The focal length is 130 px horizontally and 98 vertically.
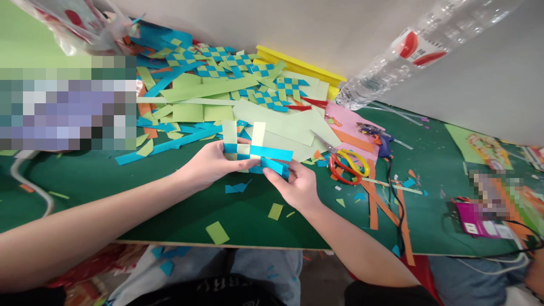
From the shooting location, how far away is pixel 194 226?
0.673 feet

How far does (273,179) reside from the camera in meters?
0.188

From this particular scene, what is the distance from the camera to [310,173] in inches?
7.71

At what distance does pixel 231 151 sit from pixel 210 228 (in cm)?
16.1

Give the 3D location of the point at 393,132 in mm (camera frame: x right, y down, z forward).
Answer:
(382, -90, 430)

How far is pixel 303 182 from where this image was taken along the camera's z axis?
0.635 ft

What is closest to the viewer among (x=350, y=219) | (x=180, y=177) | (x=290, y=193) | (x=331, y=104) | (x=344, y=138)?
(x=180, y=177)

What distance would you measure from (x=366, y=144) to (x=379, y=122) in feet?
0.476

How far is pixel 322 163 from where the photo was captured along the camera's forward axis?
12.02 inches

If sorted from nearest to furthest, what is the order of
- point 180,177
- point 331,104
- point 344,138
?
point 180,177 < point 344,138 < point 331,104

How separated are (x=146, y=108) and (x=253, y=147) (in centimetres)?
24.6

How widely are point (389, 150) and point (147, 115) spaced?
566 millimetres

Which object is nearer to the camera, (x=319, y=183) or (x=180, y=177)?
(x=180, y=177)

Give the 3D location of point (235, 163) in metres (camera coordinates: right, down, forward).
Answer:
(-0.052, 0.016, 0.176)

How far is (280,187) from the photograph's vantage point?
18.8 centimetres

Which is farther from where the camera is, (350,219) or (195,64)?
(195,64)

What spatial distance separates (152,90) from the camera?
0.879ft

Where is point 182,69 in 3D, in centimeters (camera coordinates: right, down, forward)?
(-20.2, -24.5, 29.3)

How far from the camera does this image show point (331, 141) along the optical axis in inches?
13.28

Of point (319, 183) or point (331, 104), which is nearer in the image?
point (319, 183)

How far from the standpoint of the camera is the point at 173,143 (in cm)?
24.4

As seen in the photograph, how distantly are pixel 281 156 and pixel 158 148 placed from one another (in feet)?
0.730

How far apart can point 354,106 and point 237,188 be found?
0.448m
